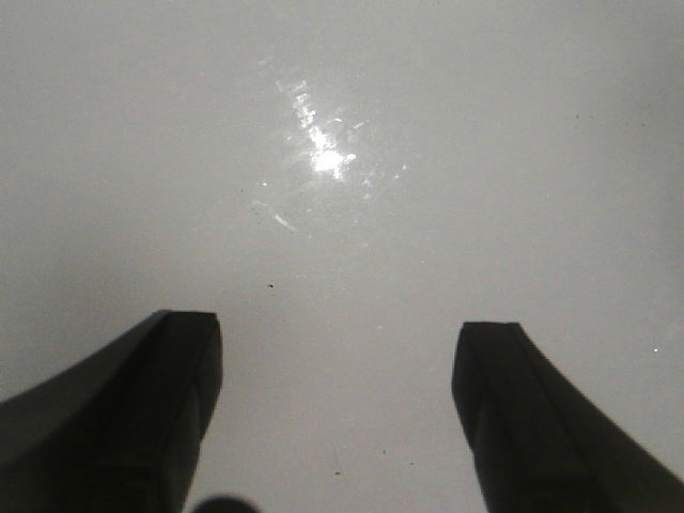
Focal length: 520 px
Looking through the camera, the spot at pixel <461, 233> is about 334 mm away.
Between the spot at pixel <273, 292> and the spot at pixel <655, 191>, the distance is 251 mm.
In this image, the depth of the spot at pixel <268, 284> is roughly 330 mm.
The spot at pixel <655, 191> sits deeper in the scene than the spot at pixel <470, 398>, by 236 mm.
